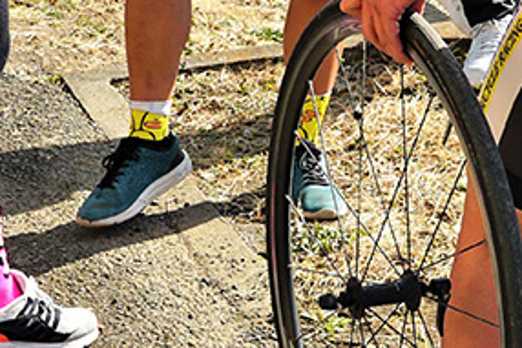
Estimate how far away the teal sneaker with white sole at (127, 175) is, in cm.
320.5
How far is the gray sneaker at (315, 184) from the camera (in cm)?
329.7
